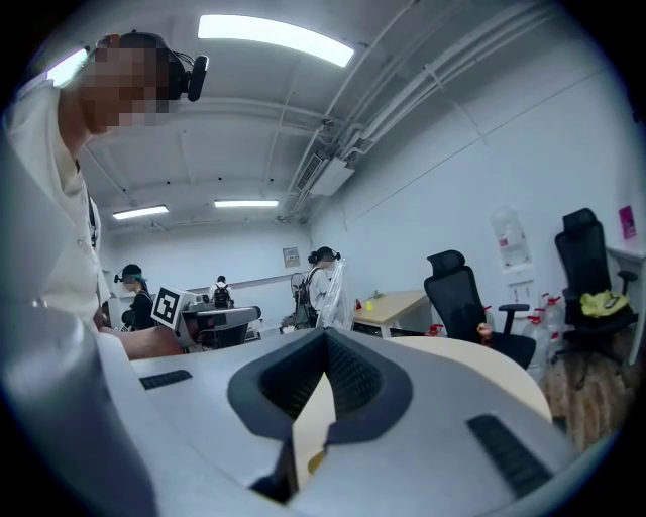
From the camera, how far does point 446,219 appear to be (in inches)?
56.61

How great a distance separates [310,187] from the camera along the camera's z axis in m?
2.775

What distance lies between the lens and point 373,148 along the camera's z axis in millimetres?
2209

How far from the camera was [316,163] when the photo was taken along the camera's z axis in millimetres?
2161

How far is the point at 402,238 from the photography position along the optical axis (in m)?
2.015

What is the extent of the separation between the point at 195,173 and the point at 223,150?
751 mm

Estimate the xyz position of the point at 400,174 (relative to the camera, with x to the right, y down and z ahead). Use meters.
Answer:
(1.079, -1.161, 1.886)

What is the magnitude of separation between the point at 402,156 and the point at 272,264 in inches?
149.09

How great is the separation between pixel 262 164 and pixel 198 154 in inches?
45.81

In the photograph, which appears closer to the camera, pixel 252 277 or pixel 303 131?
pixel 303 131

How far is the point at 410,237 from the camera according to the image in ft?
6.221

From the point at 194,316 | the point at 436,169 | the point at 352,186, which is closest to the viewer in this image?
the point at 194,316

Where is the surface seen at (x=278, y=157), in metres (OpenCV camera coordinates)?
(-0.846, -1.814, 2.451)

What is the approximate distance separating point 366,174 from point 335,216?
1.218 m

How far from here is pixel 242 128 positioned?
1.710m

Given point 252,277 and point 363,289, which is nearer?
point 363,289

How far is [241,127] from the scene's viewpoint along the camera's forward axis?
1671 mm
